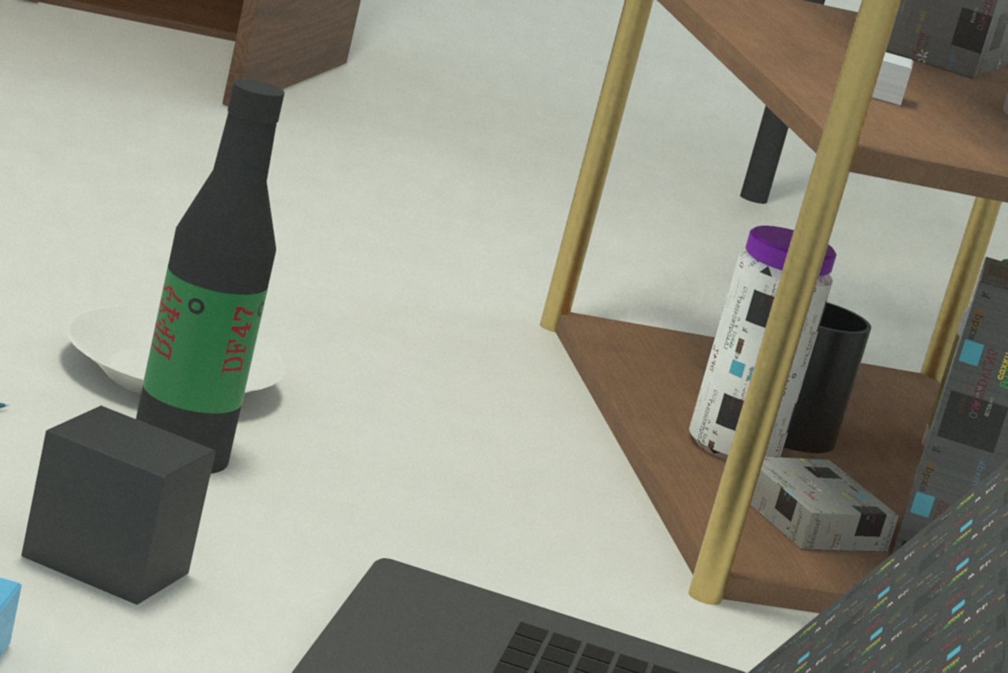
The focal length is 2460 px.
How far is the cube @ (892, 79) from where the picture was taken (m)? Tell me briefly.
The depth is 1.52 meters.

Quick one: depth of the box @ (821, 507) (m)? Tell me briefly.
Roughly 1.54 meters from the viewpoint.

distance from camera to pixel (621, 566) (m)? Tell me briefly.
Close to 1.48 meters.

